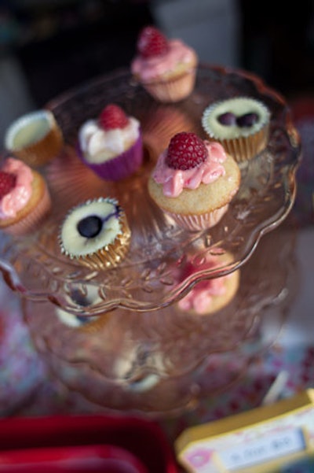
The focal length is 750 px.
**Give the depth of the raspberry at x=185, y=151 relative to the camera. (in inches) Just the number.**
15.3

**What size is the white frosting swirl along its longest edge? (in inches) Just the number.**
1.4

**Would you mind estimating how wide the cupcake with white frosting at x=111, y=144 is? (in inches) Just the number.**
1.5

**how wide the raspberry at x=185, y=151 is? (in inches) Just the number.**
0.9

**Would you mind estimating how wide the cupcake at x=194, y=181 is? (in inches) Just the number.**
2.0

